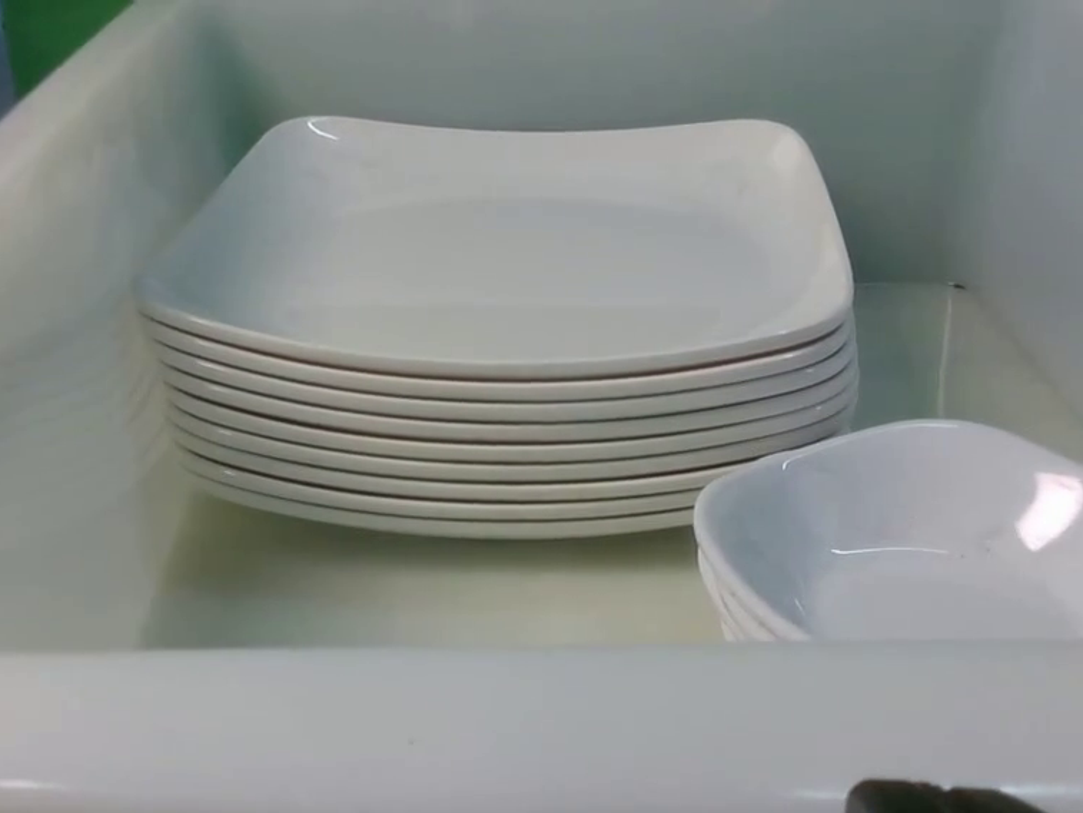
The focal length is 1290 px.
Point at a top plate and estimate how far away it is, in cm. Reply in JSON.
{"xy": [397, 248], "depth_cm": 49.9}
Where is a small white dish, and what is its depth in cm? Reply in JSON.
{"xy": [917, 531], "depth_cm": 37.0}
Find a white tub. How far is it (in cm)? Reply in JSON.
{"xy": [155, 760], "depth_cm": 14.0}
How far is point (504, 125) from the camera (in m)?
0.569
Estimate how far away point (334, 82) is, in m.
0.561
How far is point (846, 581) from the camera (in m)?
0.360
